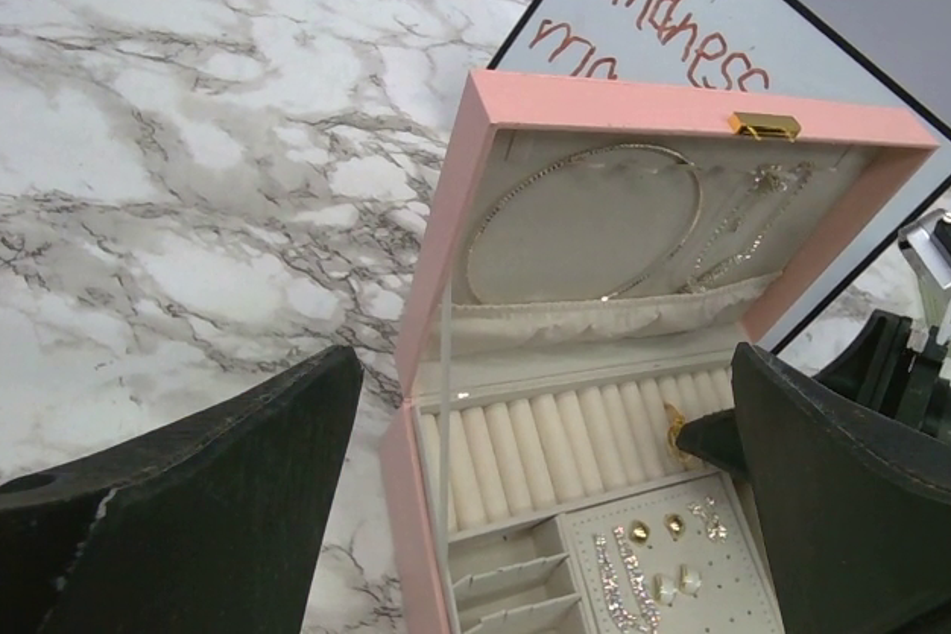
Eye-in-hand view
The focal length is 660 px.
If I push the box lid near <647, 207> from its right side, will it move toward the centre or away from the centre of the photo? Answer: toward the centre
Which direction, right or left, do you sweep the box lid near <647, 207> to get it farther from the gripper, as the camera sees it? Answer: right
